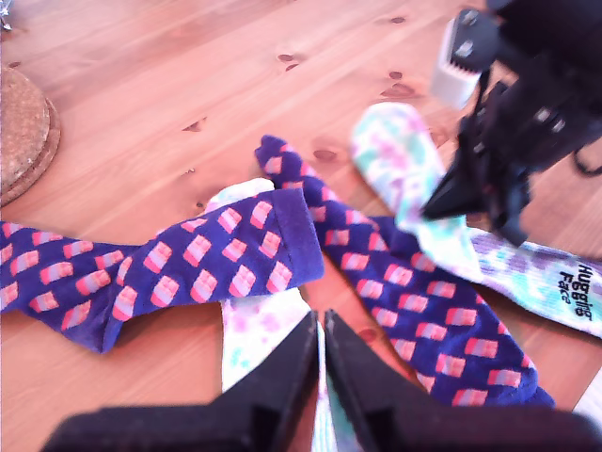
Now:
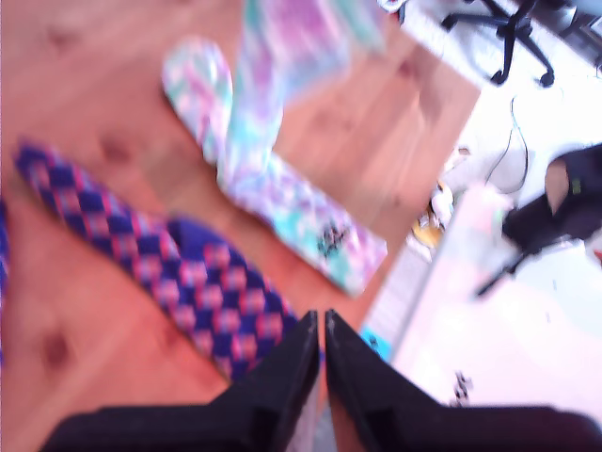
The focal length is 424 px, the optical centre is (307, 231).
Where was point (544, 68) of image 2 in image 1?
out of view
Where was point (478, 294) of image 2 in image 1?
out of view
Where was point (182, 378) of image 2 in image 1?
hidden
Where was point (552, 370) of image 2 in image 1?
out of view
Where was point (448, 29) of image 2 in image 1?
out of view
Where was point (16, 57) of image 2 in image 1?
[252, 76]
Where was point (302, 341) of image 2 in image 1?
on the gripper
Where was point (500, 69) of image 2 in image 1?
out of view
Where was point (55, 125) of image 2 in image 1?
[278, 132]
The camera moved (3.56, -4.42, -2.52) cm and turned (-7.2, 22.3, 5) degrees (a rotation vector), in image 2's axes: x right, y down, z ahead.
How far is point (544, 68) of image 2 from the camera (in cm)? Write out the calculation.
In image 1: out of view, so can't triangulate
Depth by eye ~ 228.8 cm
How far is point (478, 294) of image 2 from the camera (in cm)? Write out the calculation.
In image 1: out of view, so can't triangulate
Depth by eye ~ 48.0 cm
